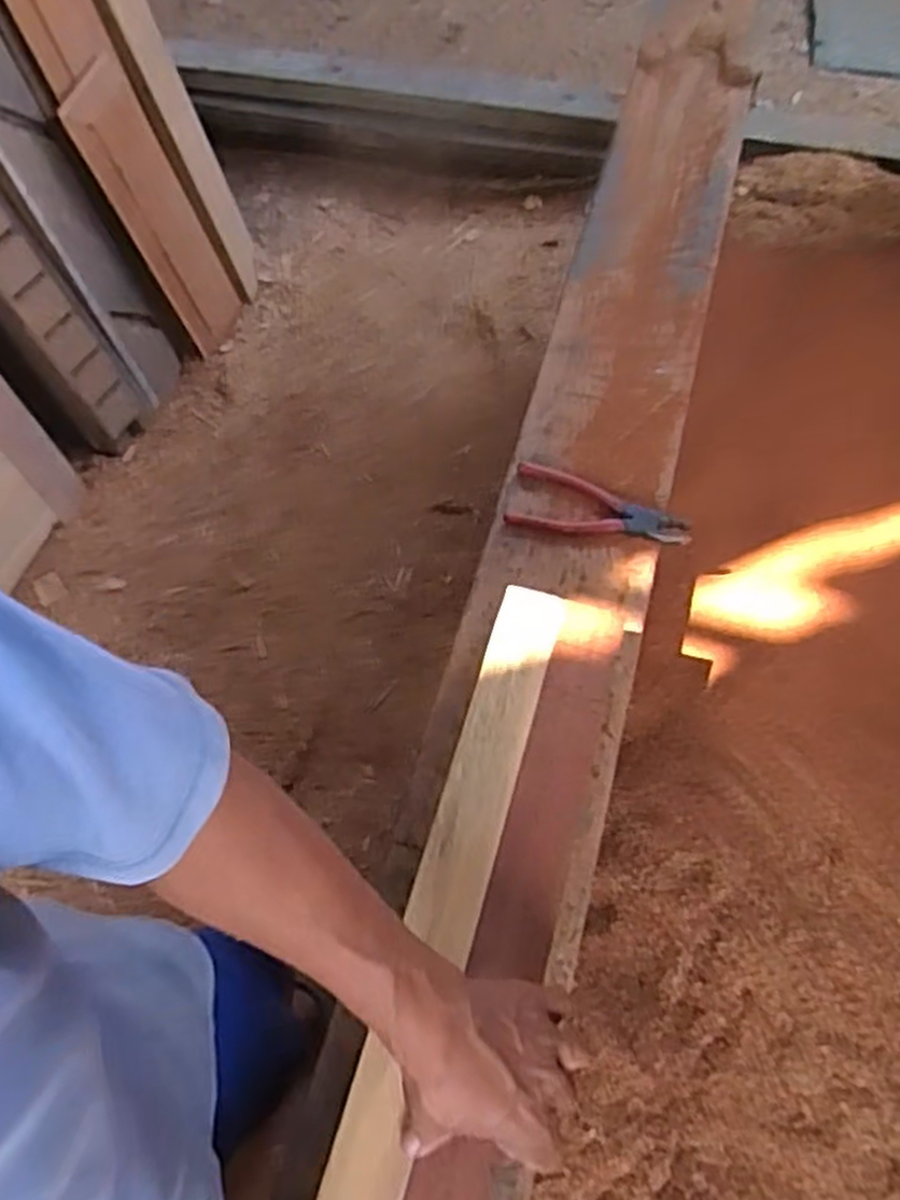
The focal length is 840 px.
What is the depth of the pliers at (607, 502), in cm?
88.6
